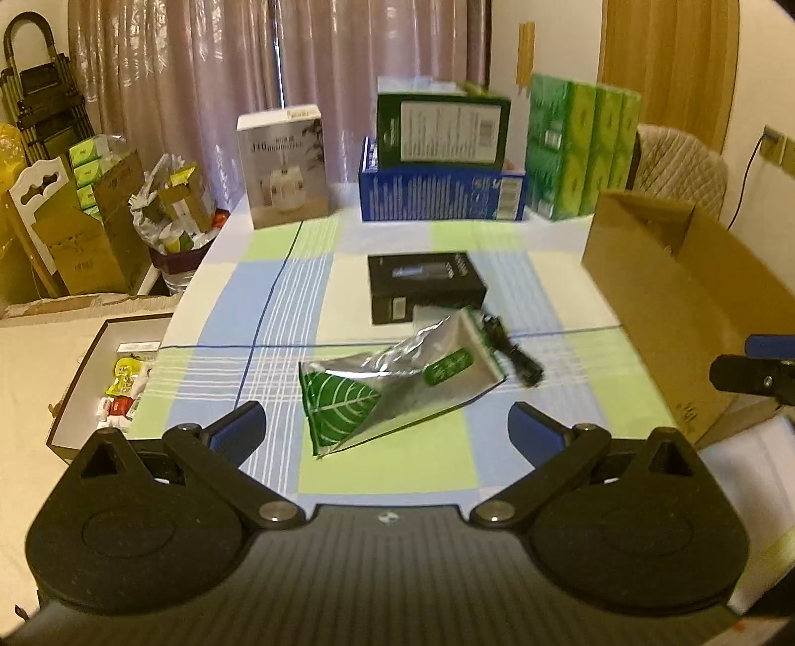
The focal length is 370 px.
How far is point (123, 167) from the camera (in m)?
0.919
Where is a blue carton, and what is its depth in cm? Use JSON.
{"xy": [418, 191], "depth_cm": 57.0}
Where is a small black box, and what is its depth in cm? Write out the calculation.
Location: (404, 281)
Edge pixels: (371, 290), (482, 282)
Span in pixels = √((482 − 371)² + (290 − 282)²) = 111 px
True span ≈ 12.6 cm
Distance = focal length × true span / span in pixels = 370 × 12.6 / 111 = 42.0 cm
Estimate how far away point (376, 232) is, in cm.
57.8
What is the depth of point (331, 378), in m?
0.310
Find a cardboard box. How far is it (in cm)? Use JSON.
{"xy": [688, 292], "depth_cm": 27.6}
